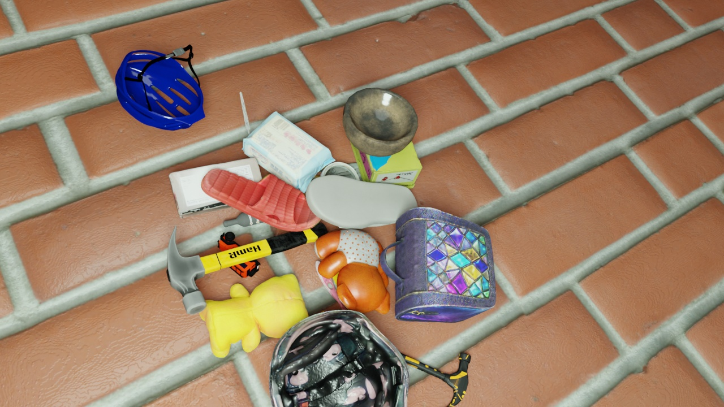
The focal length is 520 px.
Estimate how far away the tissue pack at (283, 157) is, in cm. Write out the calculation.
Edge pixels: (254, 129), (317, 173)
Physical size parallel to the image plane ~ 16.7 cm
Size in pixels = sqrt((317 - 254)**2 + (173 - 129)**2) = 77 px
Distance from the camera = focal length * physical size / size in pixels = 520 * 16.7 / 77 = 112.8 cm
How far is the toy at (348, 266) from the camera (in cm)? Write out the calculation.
Edge pixels: (352, 229), (352, 310)
Physical size parallel to the image plane ~ 16.0 cm
Size in pixels = 310 - 229 = 81 px
Distance from the camera = focal length * physical size / size in pixels = 520 * 16.0 / 81 = 102.7 cm
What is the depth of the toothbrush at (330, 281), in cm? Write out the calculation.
Edge pixels: (317, 260), (346, 308)
Physical size parallel to the image plane ~ 11.3 cm
Size in pixels = sqrt((346 - 317)**2 + (308 - 260)**2) = 56 px
Distance from the camera = focal length * physical size / size in pixels = 520 * 11.3 / 56 = 104.9 cm
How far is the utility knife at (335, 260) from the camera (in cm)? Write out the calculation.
Edge pixels: (340, 230), (340, 306)
Physical size parallel to the image plane ~ 15.6 cm
Size in pixels = 306 - 230 = 76 px
Distance from the camera = focal length * physical size / size in pixels = 520 * 15.6 / 76 = 106.7 cm
